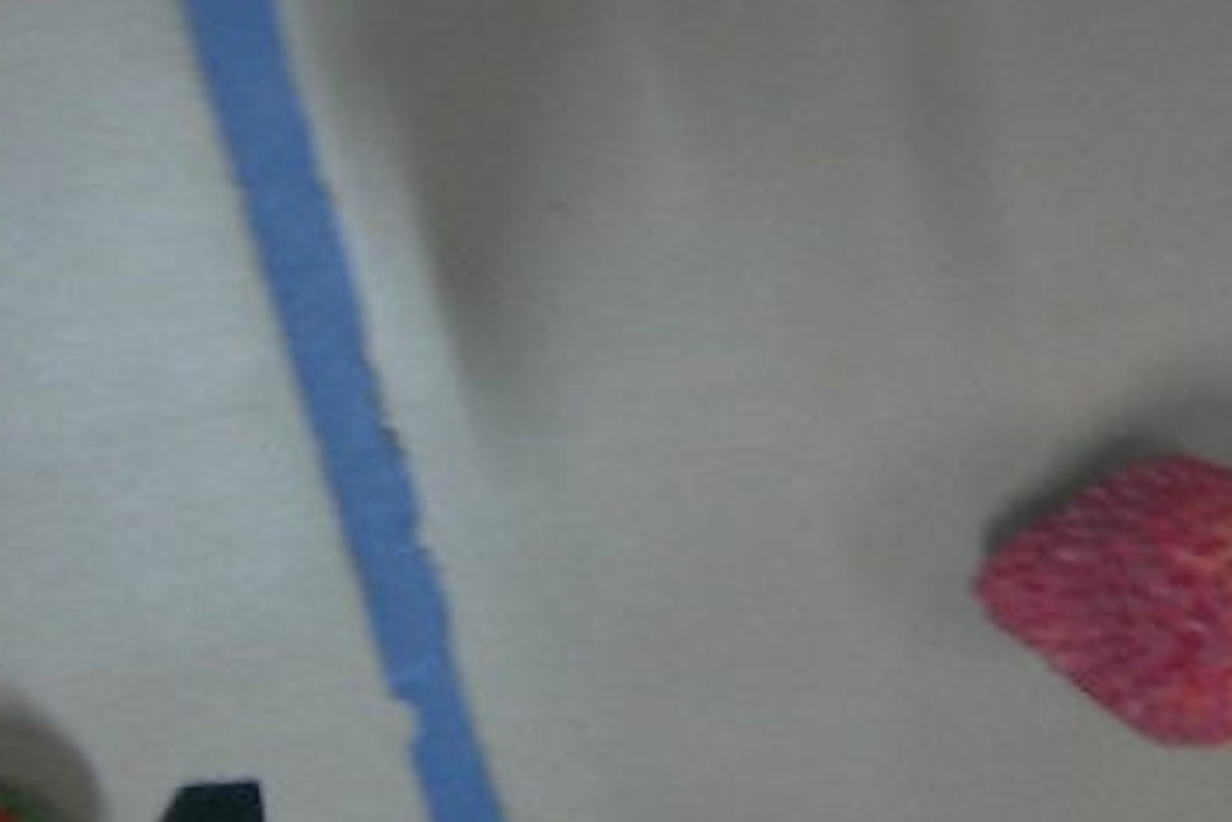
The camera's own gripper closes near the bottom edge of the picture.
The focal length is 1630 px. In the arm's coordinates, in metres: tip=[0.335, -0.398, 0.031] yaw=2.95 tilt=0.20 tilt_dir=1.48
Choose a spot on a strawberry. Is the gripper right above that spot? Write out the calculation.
Strawberry: at (1170, 589)
Where the gripper would land: (722, 595)
Error right in the image ≈ 0.046 m
Error up in the image ≈ 0.013 m
Image right, in the arm's axes = (cos(yaw), sin(yaw)) = (cos(2.95), sin(2.95)) = (-0.982, 0.190)
Image up, in the arm's axes = (-sin(yaw), cos(yaw)) = (-0.190, -0.982)
Move = error right × image right + error up × image up = 0.046 × (-0.982, 0.190) + 0.013 × (-0.190, -0.982) = (-0.048, -0.004) m
Target = tip + move = (0.335, -0.398) + (-0.048, -0.004) = (0.287, -0.402) m
Distance to move = √((-0.048)² + (-0.004)²) = 0.048 m
Lined up (within 0.02 m)? 0.048 ≥ 0.02, so no
